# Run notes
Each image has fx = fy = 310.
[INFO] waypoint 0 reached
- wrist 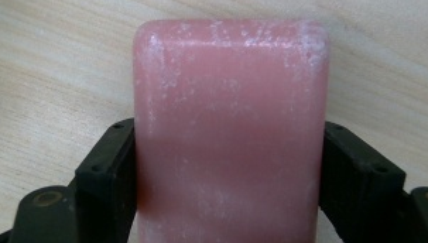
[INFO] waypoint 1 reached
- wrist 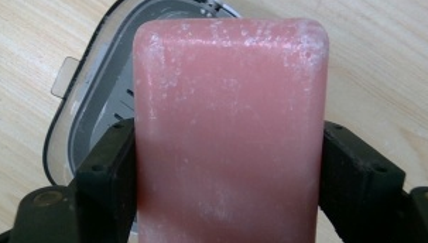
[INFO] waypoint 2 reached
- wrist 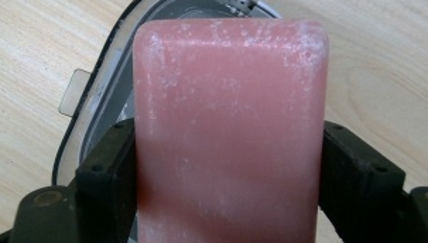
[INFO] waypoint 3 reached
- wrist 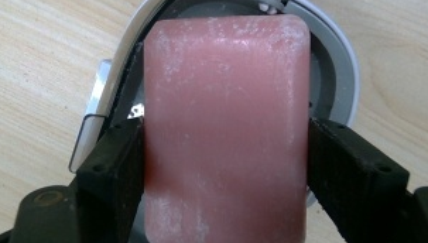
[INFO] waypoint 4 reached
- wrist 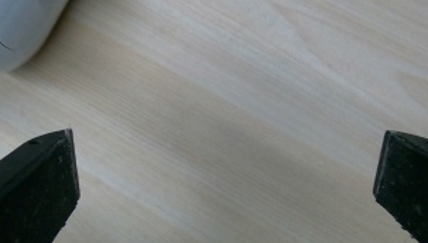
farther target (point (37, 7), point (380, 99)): point (380, 99)
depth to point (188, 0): 7.9in
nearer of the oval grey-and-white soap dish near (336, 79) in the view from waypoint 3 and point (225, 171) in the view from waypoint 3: point (225, 171) in the view from waypoint 3
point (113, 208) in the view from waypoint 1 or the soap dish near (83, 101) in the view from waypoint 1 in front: point (113, 208) in the view from waypoint 1
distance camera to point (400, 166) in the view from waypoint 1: 8.0in
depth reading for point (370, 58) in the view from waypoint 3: 5.9in
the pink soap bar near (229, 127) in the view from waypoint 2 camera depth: 3.1in
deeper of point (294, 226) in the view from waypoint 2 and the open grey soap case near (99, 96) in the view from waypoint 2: the open grey soap case near (99, 96) in the view from waypoint 2
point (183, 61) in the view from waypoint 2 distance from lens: 3.0in
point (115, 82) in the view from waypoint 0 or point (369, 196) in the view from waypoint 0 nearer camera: point (369, 196) in the view from waypoint 0
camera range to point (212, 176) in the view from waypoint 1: 3.2in
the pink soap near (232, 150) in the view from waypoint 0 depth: 3.1in
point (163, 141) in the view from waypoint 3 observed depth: 3.5in
